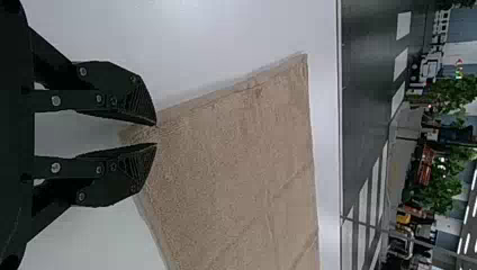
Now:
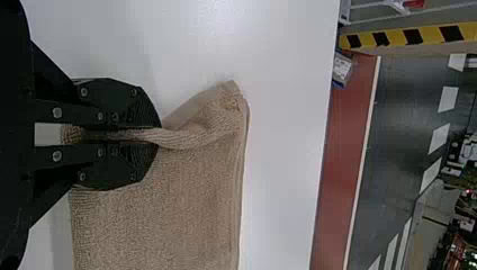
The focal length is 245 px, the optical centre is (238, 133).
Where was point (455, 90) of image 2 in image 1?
[408, 15]
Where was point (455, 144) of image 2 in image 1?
[414, 66]
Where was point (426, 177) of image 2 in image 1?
[395, 102]
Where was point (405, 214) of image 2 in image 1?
[382, 139]
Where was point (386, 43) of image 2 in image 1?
out of view
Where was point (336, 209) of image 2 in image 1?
hidden
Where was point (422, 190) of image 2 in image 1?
[393, 115]
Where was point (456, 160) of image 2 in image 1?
[417, 80]
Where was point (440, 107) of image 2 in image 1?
[398, 34]
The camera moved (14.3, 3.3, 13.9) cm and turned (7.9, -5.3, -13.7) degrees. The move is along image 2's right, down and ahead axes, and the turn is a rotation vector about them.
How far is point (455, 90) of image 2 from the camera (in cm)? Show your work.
Same point in image 1: (408, 15)
Lens distortion: small
Corrected for the turn = (408, 15) rotated by (-7.9, 5.3, 13.7) degrees = (455, 93)
Disparity in y = 93 - 90 = 3 px, too small to triangulate
Estimated depth ~ 591.4 cm
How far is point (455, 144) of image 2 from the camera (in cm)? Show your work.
Same point in image 1: (414, 66)
Lens distortion: small
Corrected for the turn = (414, 66) rotated by (-7.9, 5.3, 13.7) degrees = (455, 146)
Disparity in y = 146 - 144 = 2 px, too small to triangulate
Estimated depth ~ 724.5 cm
